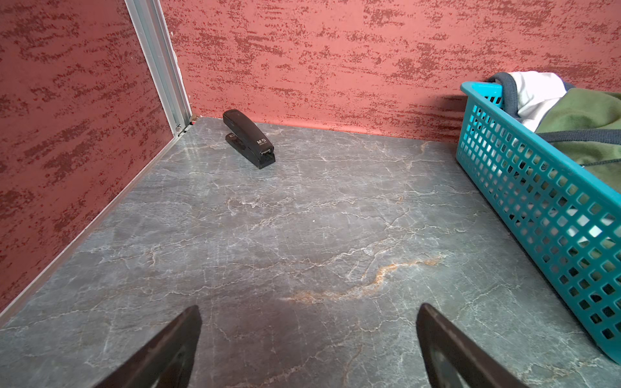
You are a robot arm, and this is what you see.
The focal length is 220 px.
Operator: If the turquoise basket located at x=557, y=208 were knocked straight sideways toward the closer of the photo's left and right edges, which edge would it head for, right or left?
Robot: right
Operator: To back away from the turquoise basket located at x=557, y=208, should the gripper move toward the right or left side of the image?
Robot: left
